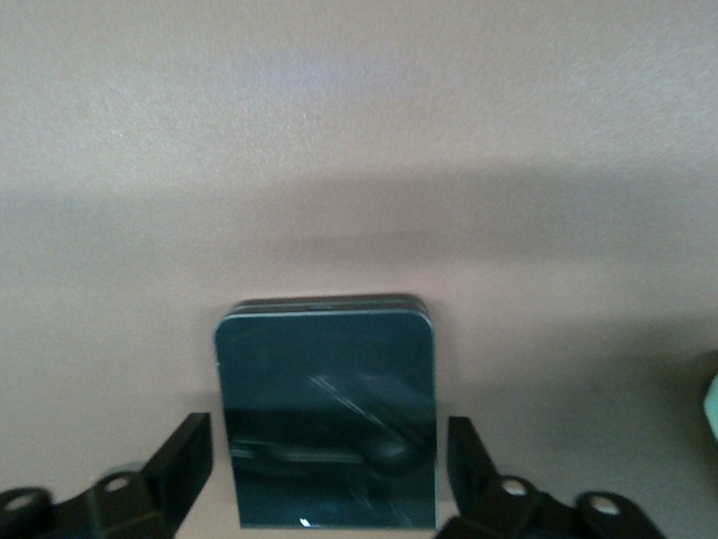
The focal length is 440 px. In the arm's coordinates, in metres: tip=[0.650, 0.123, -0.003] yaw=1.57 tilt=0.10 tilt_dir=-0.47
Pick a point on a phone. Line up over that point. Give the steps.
Phone: pixel (328, 410)
Spot straight below the gripper: (333, 429)
Offset right in the image ≈ 0.000 m
Offset up in the image ≈ 0.018 m
Image right, in the arm's axes = (cos(yaw), sin(yaw)) = (cos(1.57), sin(1.57)) = (0.001, 1.000)
Image up, in the arm's axes = (-sin(yaw), cos(yaw)) = (-1.000, 0.001)
Move = offset right * image right + offset up * image up = 0.000 * (0.001, 1.000) + 0.018 * (-1.000, 0.001) = (-0.018, 0.000) m
New position = tip + move = (0.650, 0.123) + (-0.018, 0.000) = (0.632, 0.123) m
Length of the move = sqrt((-0.018)^2 + 0.000^2) = 0.018 m
Lined up before moving (within 0.02 m)? 0.018 < 0.02, so yes
